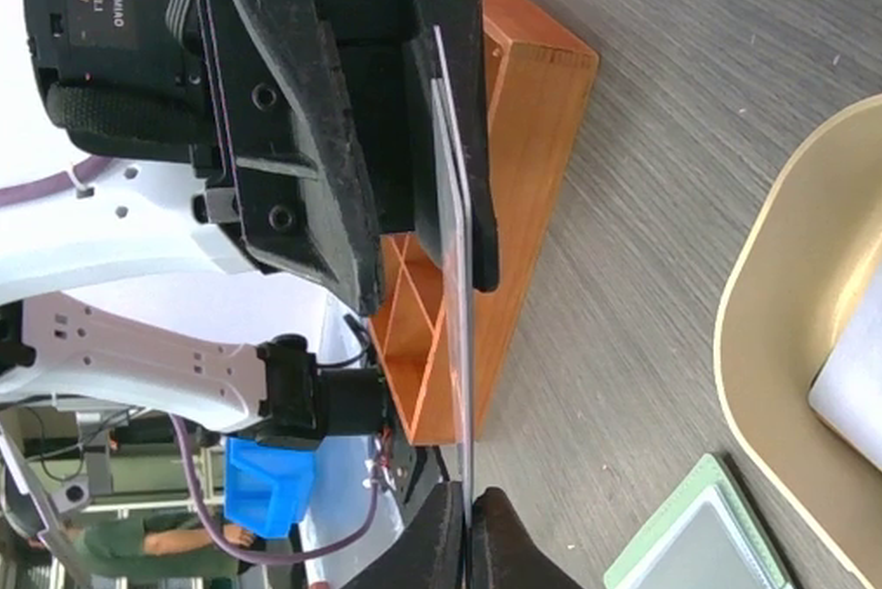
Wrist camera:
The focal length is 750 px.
Must the jaws be moved left so they line up with the beige tray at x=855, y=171?
(A) Yes (B) No
B

With 15 cm more along my pointing direction, would I still be short of the beige tray?
(A) Yes (B) No
B

